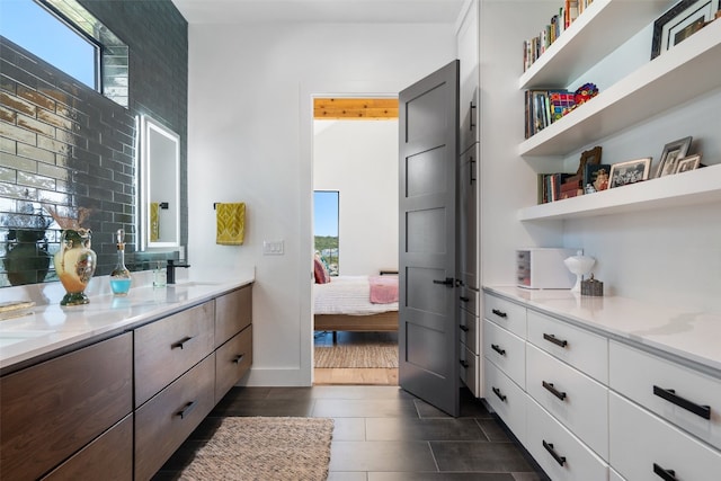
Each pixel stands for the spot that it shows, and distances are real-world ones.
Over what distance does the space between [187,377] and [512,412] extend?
1731mm

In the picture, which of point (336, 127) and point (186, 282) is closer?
point (186, 282)

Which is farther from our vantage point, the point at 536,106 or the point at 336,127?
the point at 336,127

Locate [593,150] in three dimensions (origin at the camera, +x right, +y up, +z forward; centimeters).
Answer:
(135, 52, 203)

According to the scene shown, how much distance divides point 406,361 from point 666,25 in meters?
2.45

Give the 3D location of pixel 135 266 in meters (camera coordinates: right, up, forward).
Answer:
(-1.40, -0.16, 2.19)

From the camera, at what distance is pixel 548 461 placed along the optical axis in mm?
1571

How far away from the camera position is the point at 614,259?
193 cm

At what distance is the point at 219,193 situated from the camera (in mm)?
2887

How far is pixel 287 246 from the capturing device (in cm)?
287

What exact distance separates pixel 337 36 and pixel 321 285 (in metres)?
2.56

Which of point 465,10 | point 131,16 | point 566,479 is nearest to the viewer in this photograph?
point 566,479

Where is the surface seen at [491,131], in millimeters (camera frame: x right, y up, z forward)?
(902, 751, 2404)

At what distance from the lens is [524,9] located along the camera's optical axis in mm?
2395

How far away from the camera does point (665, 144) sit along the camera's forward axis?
5.27 ft

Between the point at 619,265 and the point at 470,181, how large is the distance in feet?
3.38

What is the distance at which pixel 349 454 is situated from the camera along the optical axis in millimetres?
1904

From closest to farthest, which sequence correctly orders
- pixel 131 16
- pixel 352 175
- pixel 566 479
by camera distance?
pixel 566 479
pixel 131 16
pixel 352 175

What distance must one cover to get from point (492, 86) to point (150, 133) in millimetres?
2342

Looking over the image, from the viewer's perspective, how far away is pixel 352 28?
2.86 meters

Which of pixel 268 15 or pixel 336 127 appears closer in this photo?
pixel 268 15

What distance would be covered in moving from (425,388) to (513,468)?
0.81 metres

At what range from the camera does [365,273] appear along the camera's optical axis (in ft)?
22.1
